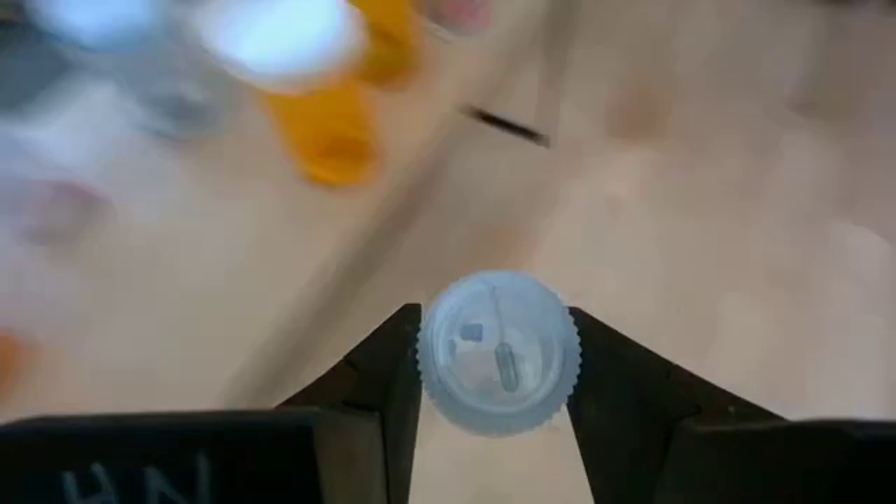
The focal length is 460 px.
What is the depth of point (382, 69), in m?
0.226
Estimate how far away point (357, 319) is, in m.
0.328
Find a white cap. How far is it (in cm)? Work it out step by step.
Location: (282, 42)
Endpoints: (206, 44), (363, 44)
Size in the image = 363 - 206 = 157 px
Physical size ≈ 5.2 cm
Depth = focal length * physical size / size in the image = 460 * 5.2 / 157 = 15.2 cm
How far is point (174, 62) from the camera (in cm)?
19.4
